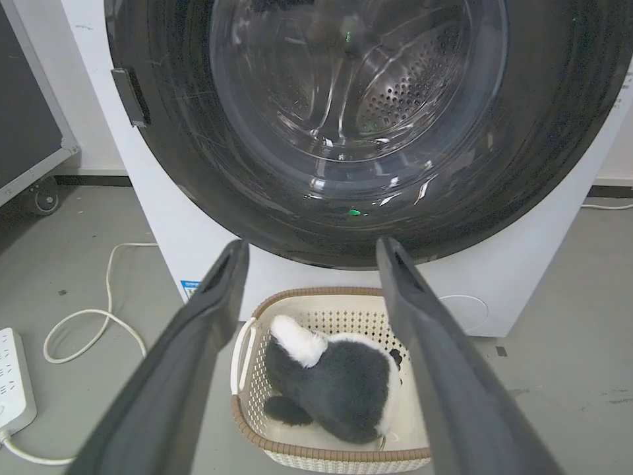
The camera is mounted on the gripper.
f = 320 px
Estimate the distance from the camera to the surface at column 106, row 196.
111.3cm
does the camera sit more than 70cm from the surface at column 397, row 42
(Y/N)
N
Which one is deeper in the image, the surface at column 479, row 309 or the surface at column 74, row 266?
the surface at column 74, row 266
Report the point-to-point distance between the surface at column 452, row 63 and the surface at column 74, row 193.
130.6cm
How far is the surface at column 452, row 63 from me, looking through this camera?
34.3cm
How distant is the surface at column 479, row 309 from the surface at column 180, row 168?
51.1cm
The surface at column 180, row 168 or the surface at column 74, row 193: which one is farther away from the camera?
the surface at column 74, row 193
